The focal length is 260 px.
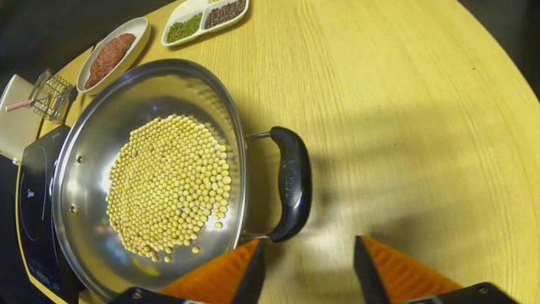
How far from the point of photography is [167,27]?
37.7cm

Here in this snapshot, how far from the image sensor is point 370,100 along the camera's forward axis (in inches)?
8.72

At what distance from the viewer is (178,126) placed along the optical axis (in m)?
0.276

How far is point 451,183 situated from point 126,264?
341 mm

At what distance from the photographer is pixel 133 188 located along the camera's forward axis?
27.0 centimetres

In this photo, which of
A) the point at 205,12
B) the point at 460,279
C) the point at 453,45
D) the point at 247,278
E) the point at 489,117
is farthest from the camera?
the point at 205,12

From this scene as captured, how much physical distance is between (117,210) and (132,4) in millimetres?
538

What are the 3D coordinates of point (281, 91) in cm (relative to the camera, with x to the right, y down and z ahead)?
(1.1, -7.4, 25.9)

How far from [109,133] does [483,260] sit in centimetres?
43.6

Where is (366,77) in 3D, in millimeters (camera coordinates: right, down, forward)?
(98, -86, 232)

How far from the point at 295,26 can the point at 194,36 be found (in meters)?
0.156

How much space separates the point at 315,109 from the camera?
237 millimetres

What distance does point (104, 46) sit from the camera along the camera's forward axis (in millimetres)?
403

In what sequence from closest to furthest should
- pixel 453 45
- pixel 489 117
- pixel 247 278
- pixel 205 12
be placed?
pixel 247 278
pixel 489 117
pixel 453 45
pixel 205 12

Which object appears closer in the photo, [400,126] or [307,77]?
[400,126]

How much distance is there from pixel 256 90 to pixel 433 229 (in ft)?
0.776

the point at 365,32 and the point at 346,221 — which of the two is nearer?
the point at 346,221

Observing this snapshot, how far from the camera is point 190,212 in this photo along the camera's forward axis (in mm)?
235

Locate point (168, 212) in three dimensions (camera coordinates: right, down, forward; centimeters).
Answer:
(-10.8, 7.3, 24.2)

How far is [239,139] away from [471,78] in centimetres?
24.6

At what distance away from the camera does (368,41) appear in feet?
0.811

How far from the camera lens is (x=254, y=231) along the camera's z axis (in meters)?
0.211

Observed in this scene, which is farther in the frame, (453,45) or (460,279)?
(453,45)
